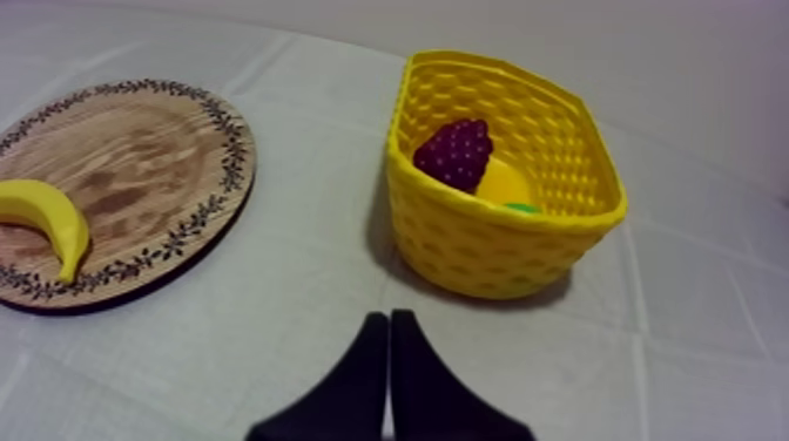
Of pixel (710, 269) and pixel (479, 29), pixel (710, 269) is lower.
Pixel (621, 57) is 9.9 cm above the table.
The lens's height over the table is 26.6 cm.
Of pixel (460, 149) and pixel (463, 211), pixel (463, 211) is higher.
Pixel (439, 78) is 7.9 cm above the table.
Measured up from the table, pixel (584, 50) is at 8.6 cm.
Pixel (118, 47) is 0.0 cm above the table.
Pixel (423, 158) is 3.8 cm above the table.
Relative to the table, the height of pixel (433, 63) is 9.5 cm.
